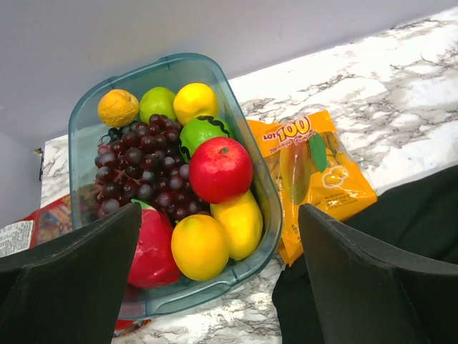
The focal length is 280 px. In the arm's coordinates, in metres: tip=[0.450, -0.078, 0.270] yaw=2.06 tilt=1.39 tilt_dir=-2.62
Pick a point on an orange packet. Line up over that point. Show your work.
Orange packet: pixel (312, 171)
Spot straight below the gripper: (252, 270)
Error right in the image ≈ 0.077 m
Error up in the image ≈ 0.112 m
Image right, in the arm's axes = (cos(yaw), sin(yaw)) = (cos(2.06), sin(2.06)) = (-0.470, 0.883)
Image up, in the arm's axes = (-sin(yaw), cos(yaw)) = (-0.883, -0.470)
Move = error right × image right + error up × image up = 0.077 × (-0.470, 0.883) + 0.112 × (-0.883, -0.470) = (-0.135, 0.015) m
New position = tip + move = (0.450, -0.078) + (-0.135, 0.015) = (0.315, -0.063) m
Distance to move = √((-0.135)² + 0.015²) = 0.136 m
Lined up before moving (within 0.02 m)? 0.136 ≥ 0.02, so no
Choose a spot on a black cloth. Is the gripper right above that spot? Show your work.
Black cloth: pixel (413, 216)
Spot straight below the gripper: (252, 270)
Error right in the image ≈ 0.185 m
Error up in the image ≈ 0.056 m
Image right, in the arm's axes = (cos(yaw), sin(yaw)) = (cos(2.06), sin(2.06)) = (-0.470, 0.883)
Image up, in the arm's axes = (-sin(yaw), cos(yaw)) = (-0.883, -0.470)
Move = error right × image right + error up × image up = 0.185 × (-0.470, 0.883) + 0.056 × (-0.883, -0.470) = (-0.136, 0.137) m
New position = tip + move = (0.450, -0.078) + (-0.136, 0.137) = (0.314, 0.059) m
Distance to move = √((-0.136)² + 0.137²) = 0.193 m
Lined up (within 0.02 m)? 0.193 ≥ 0.02, so no
